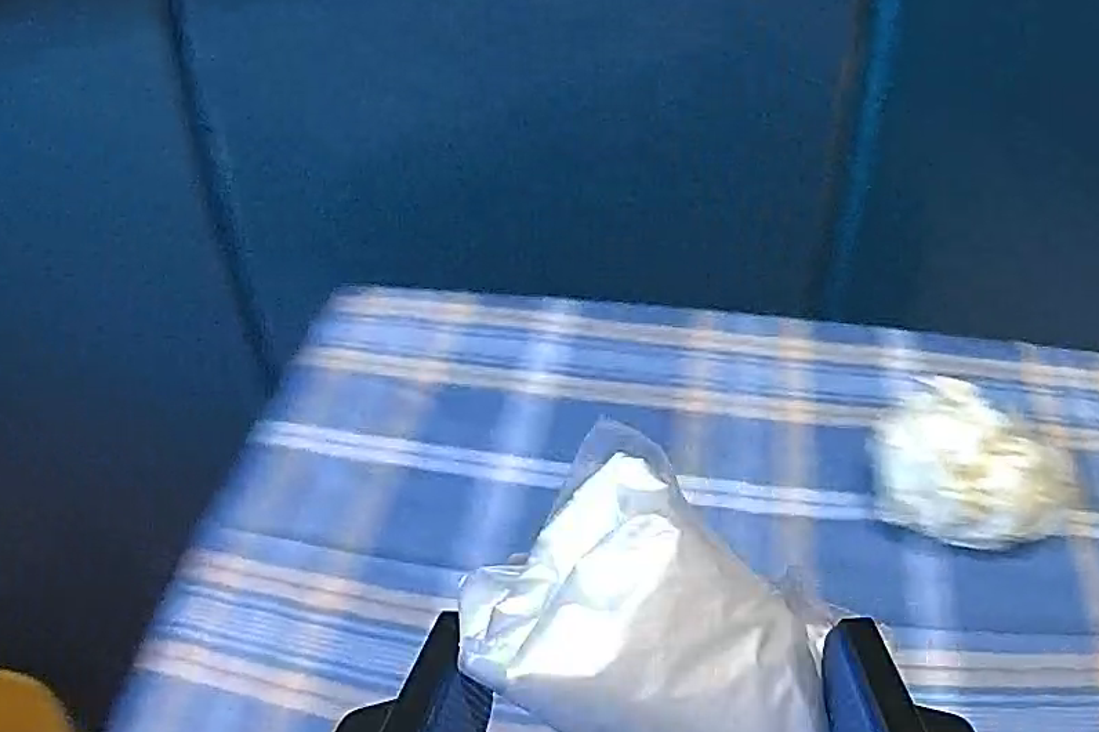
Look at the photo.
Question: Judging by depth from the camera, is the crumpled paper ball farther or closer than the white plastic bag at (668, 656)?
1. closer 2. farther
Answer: 2. farther

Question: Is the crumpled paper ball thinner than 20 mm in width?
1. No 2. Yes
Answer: 1. No

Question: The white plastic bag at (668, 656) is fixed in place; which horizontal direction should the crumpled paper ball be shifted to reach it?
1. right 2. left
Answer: 2. left

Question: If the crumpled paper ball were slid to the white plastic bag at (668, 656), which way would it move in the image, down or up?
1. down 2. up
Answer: 1. down

